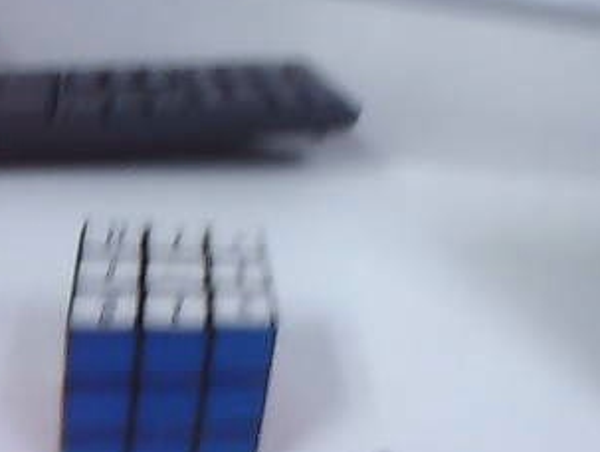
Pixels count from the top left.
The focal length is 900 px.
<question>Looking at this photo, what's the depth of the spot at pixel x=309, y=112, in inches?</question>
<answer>That's 18.7 in.</answer>
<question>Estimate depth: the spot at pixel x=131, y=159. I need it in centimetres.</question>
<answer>Approximately 48.9 cm.</answer>
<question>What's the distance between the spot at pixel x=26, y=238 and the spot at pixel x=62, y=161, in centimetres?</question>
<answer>approx 7.9 cm</answer>
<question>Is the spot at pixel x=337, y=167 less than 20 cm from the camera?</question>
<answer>No.</answer>
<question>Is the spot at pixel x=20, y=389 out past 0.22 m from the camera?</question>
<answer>Yes.</answer>
